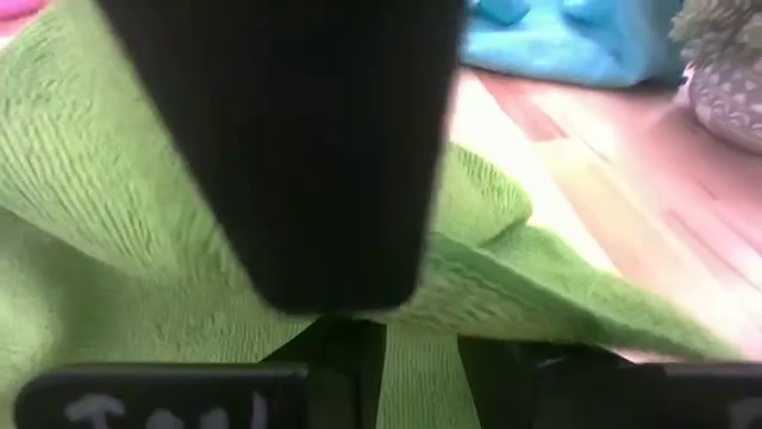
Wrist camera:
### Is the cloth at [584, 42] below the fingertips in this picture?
no

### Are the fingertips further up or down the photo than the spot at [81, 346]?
up

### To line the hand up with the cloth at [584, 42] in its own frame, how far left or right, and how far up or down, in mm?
right 141 mm, then up 77 mm

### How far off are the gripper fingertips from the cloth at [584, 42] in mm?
273 mm

